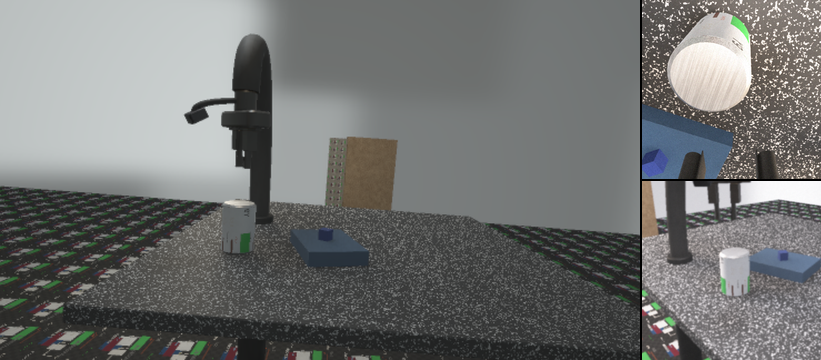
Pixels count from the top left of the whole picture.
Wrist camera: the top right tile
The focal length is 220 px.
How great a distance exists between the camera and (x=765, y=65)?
0.305 meters

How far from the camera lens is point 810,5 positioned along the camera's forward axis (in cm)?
26.3

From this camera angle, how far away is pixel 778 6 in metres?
0.266

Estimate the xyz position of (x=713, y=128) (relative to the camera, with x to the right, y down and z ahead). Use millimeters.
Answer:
(-28, 61, 358)

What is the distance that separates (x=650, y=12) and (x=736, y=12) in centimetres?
10.5

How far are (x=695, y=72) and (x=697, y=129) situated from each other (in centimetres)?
16.7

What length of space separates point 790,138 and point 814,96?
0.281 feet

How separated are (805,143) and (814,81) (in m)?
0.117

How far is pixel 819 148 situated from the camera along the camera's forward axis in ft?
1.219

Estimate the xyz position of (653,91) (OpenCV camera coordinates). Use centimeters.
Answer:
(-11.5, 0.4, 33.6)

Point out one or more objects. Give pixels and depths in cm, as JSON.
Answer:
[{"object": "can", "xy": [712, 64], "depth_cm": 18.9}, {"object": "block", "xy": [654, 163], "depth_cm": 32.5}, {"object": "box", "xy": [650, 132], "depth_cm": 33.1}]

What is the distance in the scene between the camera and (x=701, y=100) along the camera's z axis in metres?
0.207

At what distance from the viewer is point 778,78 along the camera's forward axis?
31.3 centimetres

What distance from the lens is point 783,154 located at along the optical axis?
38.2 cm

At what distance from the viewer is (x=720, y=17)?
9.63 inches
